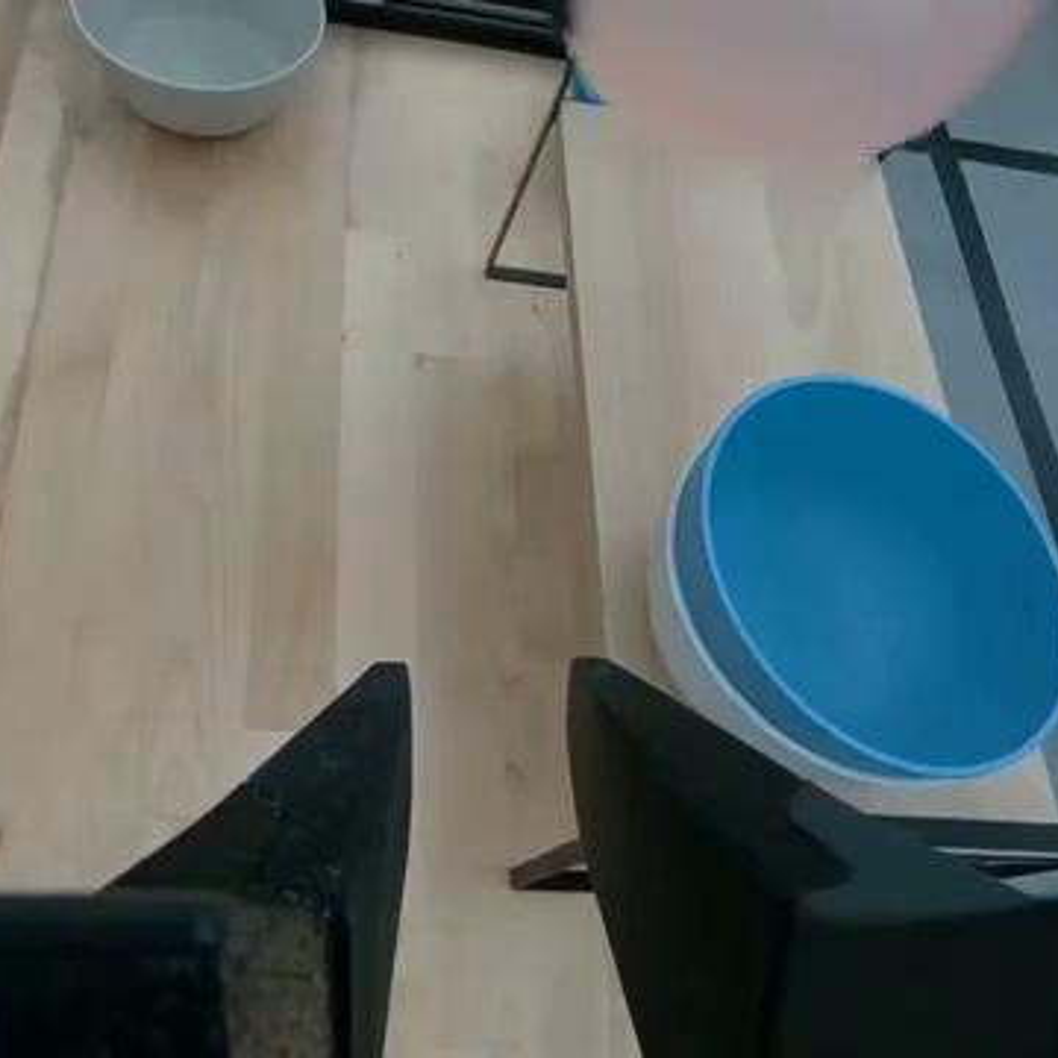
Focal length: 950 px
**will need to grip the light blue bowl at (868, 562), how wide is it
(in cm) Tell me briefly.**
Maybe 14.7 centimetres.

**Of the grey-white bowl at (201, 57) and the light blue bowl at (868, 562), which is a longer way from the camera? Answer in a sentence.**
The grey-white bowl is further away.

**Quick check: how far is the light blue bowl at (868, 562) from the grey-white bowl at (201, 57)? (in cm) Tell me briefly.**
About 58.4 centimetres apart.

